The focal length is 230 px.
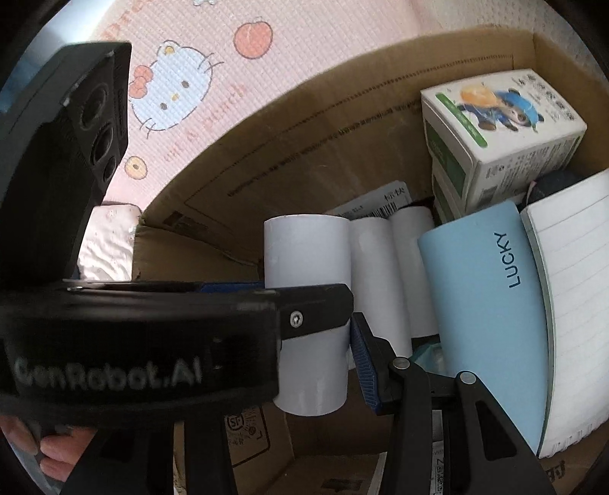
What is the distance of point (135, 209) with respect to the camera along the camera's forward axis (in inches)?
19.86

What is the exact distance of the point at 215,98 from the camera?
0.32 m

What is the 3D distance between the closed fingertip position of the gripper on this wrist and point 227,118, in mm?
392

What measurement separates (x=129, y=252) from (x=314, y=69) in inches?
23.19

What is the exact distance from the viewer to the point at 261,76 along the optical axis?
0.927 feet

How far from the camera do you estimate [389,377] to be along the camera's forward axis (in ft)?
0.23

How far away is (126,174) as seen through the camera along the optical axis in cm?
40.4

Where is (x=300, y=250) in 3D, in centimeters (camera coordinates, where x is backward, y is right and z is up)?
(-9.7, -0.1, 0.3)

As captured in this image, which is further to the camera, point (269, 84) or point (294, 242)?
point (269, 84)

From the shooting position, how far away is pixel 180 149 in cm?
39.1

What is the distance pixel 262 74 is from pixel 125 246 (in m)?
0.53

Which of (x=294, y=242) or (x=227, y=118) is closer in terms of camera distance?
(x=294, y=242)

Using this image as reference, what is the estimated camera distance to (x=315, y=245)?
9.8 centimetres

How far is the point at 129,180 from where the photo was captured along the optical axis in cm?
42.3

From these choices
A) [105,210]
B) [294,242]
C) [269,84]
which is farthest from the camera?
[105,210]

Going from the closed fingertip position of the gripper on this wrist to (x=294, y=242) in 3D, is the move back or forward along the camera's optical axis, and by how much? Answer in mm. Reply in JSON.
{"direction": "back", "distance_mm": 32}

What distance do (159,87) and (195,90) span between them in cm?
7.3

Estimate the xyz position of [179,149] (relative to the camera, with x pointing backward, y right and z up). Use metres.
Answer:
(-0.390, -0.251, 0.219)

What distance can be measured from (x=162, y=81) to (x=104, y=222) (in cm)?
42.2

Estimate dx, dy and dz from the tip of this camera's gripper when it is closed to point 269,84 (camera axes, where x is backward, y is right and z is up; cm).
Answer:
(-16.3, -5.4, 31.0)

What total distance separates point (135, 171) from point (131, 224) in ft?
0.54

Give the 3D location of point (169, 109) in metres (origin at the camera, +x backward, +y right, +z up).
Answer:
(-0.314, -0.247, 0.272)

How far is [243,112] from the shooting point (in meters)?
0.34

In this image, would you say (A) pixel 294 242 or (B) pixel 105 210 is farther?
(B) pixel 105 210

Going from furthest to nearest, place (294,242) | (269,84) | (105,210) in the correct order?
(105,210) → (269,84) → (294,242)
